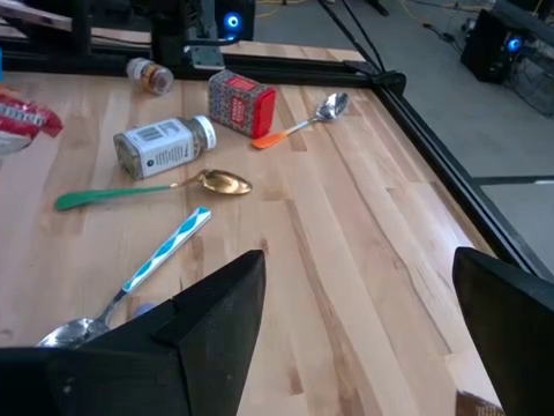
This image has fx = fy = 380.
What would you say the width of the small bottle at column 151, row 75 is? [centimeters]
4.1 cm.
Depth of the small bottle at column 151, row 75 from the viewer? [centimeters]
54.8 cm.
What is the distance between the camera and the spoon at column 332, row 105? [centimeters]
60.2 cm.
